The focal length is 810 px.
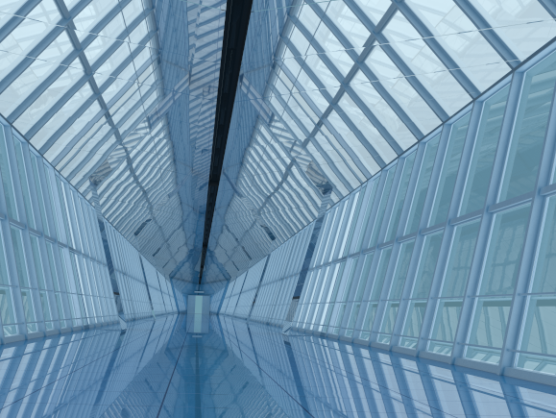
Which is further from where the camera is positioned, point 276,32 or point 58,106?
point 58,106

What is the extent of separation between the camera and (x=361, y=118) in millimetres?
15157

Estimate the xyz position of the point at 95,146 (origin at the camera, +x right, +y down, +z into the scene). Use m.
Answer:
(-4.20, -1.43, 18.73)

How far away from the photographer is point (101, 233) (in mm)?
25028

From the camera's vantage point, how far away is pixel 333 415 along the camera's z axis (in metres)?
5.93

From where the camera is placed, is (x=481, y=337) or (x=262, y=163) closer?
(x=262, y=163)

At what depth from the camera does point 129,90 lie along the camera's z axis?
497 inches

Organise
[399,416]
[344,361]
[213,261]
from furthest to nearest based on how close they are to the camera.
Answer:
[213,261] → [344,361] → [399,416]

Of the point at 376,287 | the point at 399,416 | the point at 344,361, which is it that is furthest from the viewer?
the point at 376,287

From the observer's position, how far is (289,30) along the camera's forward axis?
9038mm

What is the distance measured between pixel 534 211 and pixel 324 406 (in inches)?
221

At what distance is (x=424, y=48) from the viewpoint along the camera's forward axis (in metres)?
10.9

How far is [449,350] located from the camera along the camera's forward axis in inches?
1090

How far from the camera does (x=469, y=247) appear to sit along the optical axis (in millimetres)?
29454

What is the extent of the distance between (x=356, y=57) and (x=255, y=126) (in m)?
3.75

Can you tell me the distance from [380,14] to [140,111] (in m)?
6.06

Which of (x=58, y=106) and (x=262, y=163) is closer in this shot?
(x=58, y=106)

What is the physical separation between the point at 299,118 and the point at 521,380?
19.3 feet

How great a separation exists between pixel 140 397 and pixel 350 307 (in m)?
16.4

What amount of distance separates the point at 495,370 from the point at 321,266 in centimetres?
1436

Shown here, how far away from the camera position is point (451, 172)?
107ft

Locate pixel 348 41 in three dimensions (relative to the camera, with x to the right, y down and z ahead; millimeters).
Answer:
(877, -2050, 9941)

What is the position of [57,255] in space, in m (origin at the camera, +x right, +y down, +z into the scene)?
(-5.84, 1.16, 22.09)
